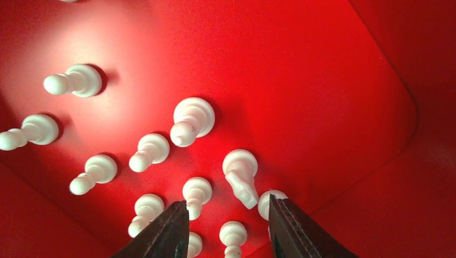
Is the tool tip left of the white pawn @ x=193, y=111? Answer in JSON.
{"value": false}
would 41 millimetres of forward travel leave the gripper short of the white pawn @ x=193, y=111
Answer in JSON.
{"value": false}
